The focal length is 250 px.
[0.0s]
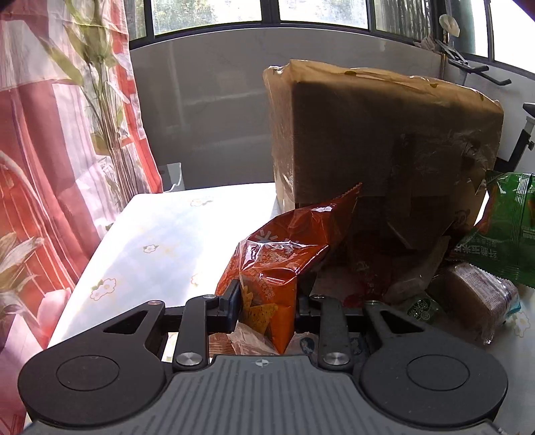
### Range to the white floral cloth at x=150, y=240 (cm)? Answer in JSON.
{"answer_cm": 37.5}

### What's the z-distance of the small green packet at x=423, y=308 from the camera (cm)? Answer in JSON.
{"answer_cm": 21.3}

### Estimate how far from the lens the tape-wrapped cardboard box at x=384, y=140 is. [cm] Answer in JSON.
{"answer_cm": 20.5}

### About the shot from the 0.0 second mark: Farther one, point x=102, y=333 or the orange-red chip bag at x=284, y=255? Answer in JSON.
{"answer": "orange-red chip bag at x=284, y=255"}

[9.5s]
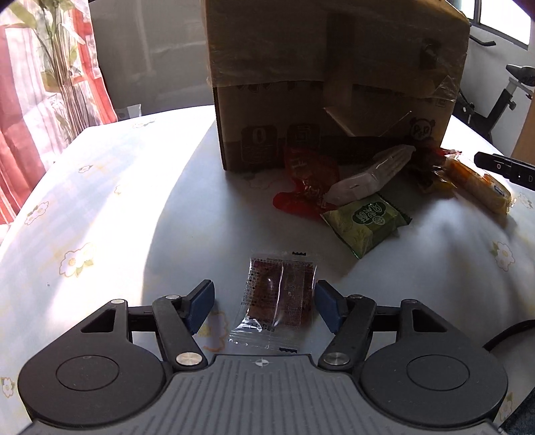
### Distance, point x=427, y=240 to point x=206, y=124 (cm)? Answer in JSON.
{"answer_cm": 33.7}

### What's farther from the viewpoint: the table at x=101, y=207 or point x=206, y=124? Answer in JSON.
{"answer": "point x=206, y=124"}

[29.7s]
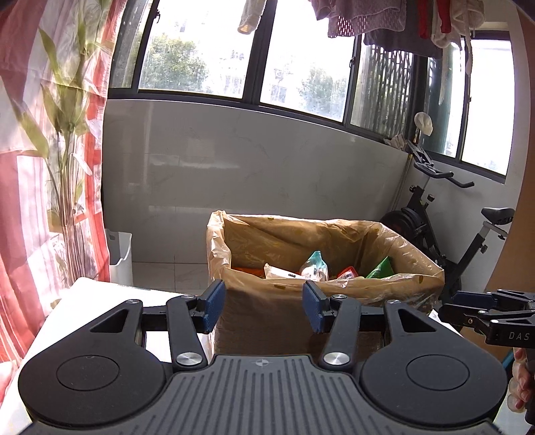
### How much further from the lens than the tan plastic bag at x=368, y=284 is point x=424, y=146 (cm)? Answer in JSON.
{"answer_cm": 156.6}

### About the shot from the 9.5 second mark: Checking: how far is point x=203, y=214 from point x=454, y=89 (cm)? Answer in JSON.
{"answer_cm": 32.7}

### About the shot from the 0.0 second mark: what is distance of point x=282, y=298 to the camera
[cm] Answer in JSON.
{"answer_cm": 10.3}

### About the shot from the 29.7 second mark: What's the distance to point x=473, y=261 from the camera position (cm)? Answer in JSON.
{"answer_cm": 112.3}

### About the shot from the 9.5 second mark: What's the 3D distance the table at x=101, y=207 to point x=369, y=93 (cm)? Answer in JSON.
{"answer_cm": 30.2}

